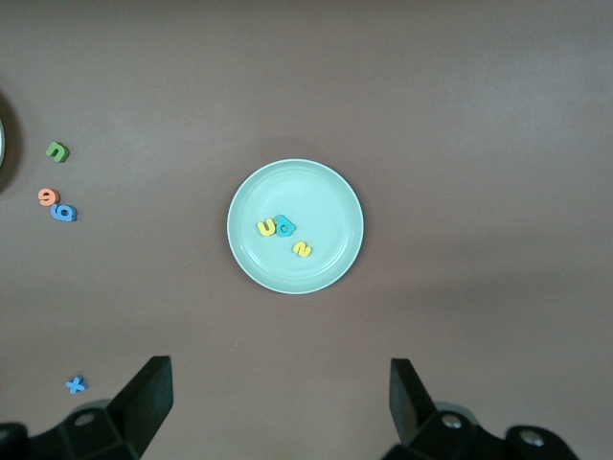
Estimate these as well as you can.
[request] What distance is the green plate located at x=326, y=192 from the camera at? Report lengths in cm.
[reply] Close to 54.7 centimetres.
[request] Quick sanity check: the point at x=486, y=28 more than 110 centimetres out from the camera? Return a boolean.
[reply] false
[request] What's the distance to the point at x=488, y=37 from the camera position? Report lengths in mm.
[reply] 523 millimetres or so.
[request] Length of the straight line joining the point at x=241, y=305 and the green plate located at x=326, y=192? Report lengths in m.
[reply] roughly 0.221 metres
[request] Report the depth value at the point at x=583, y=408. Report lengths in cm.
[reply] Depth: 60.4 centimetres.
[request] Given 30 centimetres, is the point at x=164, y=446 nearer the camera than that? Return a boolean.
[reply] false
